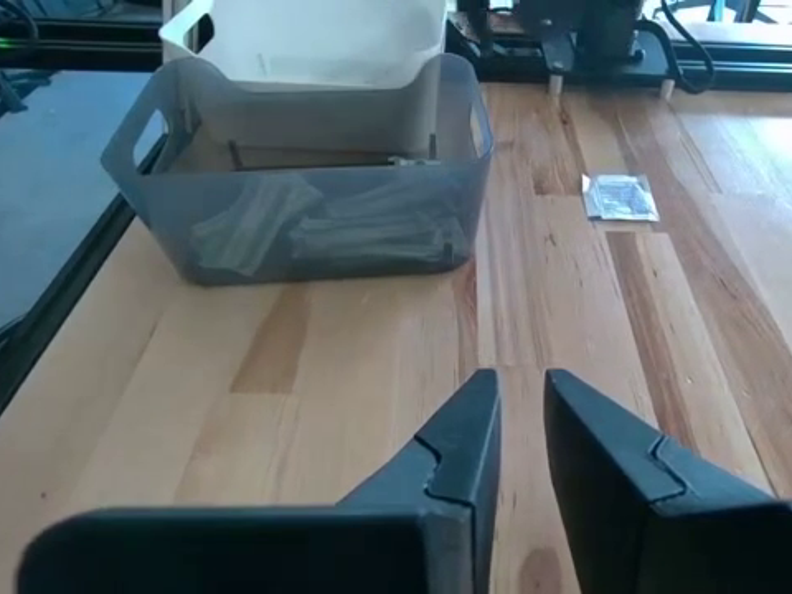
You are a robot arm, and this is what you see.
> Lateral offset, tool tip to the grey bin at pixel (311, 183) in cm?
left 9.5 centimetres
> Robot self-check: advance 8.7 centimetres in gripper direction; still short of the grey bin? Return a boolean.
true
